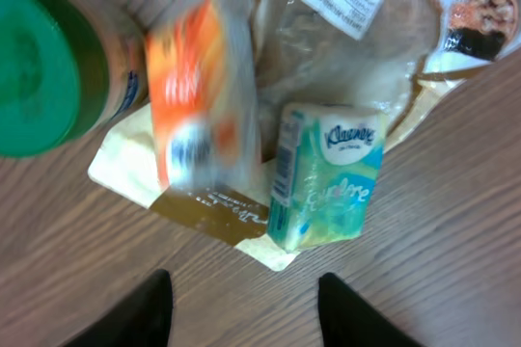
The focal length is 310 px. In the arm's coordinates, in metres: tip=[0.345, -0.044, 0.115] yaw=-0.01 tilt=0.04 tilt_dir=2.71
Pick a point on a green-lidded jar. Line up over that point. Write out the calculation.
Green-lidded jar: at (43, 68)
Where the gripper would land: (255, 151)
Offset right in the picture ≈ -0.074 m
Offset up in the picture ≈ 0.058 m
Picture right, in the arm's axes = (cos(yaw), sin(yaw)) = (cos(-0.01), sin(-0.01)) = (1.000, -0.010)
Picture up, in the arm's axes = (-sin(yaw), cos(yaw)) = (0.010, 1.000)
Move = offset right × picture right + offset up × picture up = -0.074 × (1.000, -0.010) + 0.058 × (0.010, 1.000) = (-0.073, 0.059) m
New position = tip + move = (0.345, -0.044) + (-0.073, 0.059) = (0.272, 0.015) m
Length of the move = √((-0.073)² + 0.059²) = 0.094 m
Lined up already (within 0.02 m)? 0.094 ≥ 0.02, so no
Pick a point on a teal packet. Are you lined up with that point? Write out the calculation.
Teal packet: at (331, 135)
Where the gripper would land: (255, 151)
Offset right in the picture ≈ 0.036 m
Offset up in the picture ≈ 0.027 m
Picture right, in the arm's axes = (cos(yaw), sin(yaw)) = (cos(-0.01), sin(-0.01)) = (1.000, -0.010)
Picture up, in the arm's axes = (-sin(yaw), cos(yaw)) = (0.010, 1.000)
Move = offset right × picture right + offset up × picture up = 0.036 × (1.000, -0.010) + 0.027 × (0.010, 1.000) = (0.036, 0.027) m
New position = tip + move = (0.345, -0.044) + (0.036, 0.027) = (0.381, -0.017) m
Length of the move = √(0.036² + 0.027²) = 0.045 m
Lined up (within 0.02 m)? 0.045 ≥ 0.02, so no
